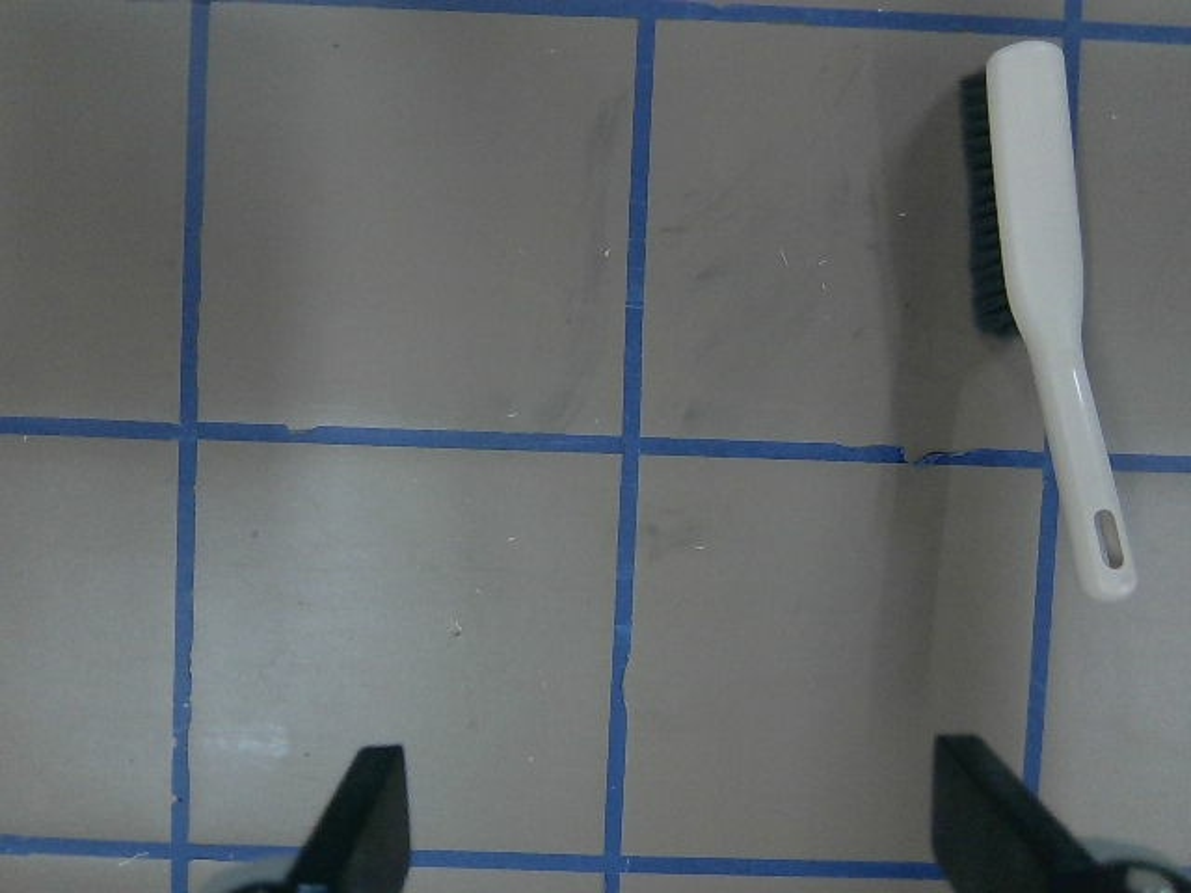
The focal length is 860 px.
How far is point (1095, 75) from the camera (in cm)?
47.6
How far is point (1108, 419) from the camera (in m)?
0.487
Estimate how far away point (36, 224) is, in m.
0.470
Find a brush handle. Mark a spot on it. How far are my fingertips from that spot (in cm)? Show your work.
Where the fingertips would meet: pixel (664, 760), depth ≈ 16.0 cm
Brush handle: pixel (1093, 519), depth ≈ 40.4 cm
Forward = object depth − fingertip depth = 40.4 − 16.0 = 24.4 cm
Right of the fingertips ≈ 22.0 cm
Down from the fingertips ≈ -2.5 cm
Total distance = √(forward² + right² + down²) = √(24.4² + 22.0² + (-2.5)²) = 32.9 cm
